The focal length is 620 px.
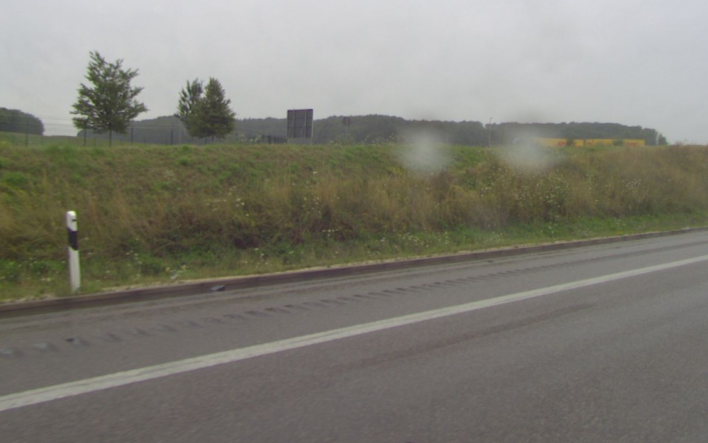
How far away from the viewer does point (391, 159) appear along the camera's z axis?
68.1 ft

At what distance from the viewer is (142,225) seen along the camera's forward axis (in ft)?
38.9

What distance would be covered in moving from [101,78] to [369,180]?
2209 centimetres

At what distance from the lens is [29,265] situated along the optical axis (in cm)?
975

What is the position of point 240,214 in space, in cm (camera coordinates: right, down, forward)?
(-247, -14, 1333)

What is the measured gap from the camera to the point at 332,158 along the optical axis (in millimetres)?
18699

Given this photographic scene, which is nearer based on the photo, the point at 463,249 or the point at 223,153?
the point at 463,249

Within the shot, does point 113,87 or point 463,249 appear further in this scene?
point 113,87

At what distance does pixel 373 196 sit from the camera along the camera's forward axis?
55.0 feet

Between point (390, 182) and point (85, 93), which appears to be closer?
point (390, 182)

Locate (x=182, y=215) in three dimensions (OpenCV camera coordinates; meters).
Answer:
(-3.50, -0.11, 12.41)

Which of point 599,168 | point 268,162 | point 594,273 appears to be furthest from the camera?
point 599,168

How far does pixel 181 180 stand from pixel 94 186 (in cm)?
215

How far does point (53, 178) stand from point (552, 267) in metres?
9.76

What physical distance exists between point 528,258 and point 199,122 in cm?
3228

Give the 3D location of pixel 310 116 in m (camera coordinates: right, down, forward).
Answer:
(-2.78, -6.39, 39.00)

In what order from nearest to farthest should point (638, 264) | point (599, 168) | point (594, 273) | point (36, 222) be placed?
point (36, 222) < point (594, 273) < point (638, 264) < point (599, 168)

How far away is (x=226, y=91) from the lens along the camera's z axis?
42436 millimetres

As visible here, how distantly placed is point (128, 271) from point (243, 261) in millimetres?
2248

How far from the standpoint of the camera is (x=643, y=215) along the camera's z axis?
27.6m

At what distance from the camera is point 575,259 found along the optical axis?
13.2m

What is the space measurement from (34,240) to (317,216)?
21.6 ft

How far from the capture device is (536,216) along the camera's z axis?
2174cm
